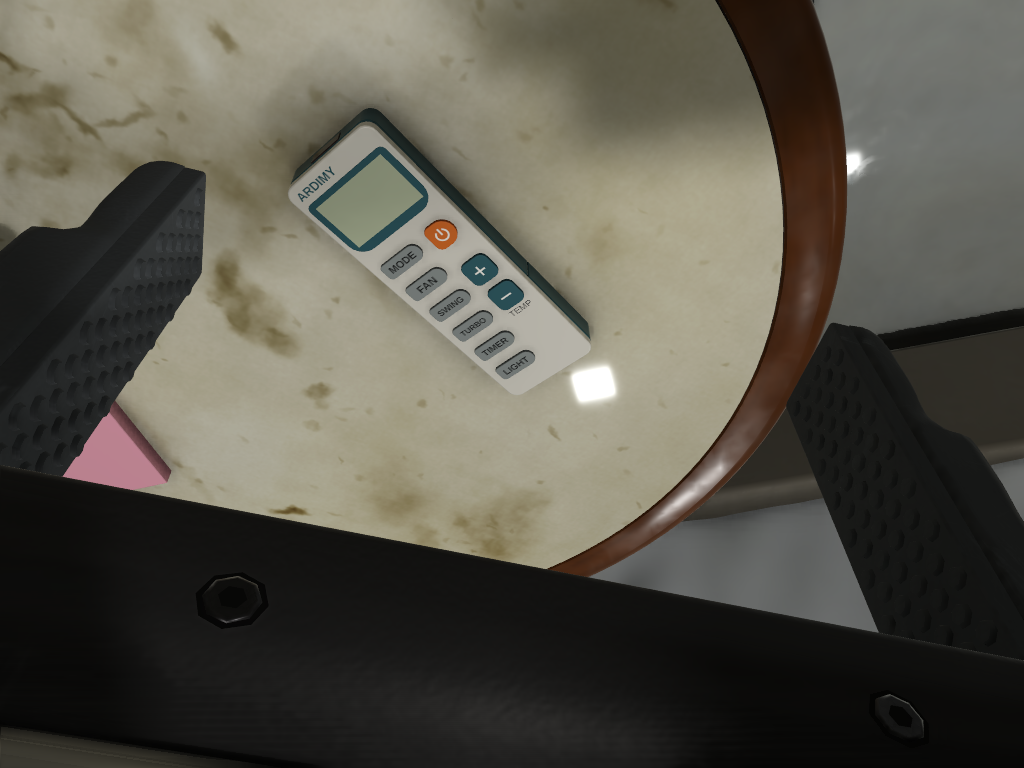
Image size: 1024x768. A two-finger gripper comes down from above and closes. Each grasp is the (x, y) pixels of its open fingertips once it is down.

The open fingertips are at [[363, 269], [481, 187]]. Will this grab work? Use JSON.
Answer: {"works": true}

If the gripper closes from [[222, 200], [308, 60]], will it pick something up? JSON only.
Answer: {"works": false, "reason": "misses"}

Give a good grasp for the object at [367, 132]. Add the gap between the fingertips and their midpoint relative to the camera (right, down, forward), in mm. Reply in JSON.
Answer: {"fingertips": [[395, 301], [511, 216]], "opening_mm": 78, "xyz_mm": [-30, -62, 422]}

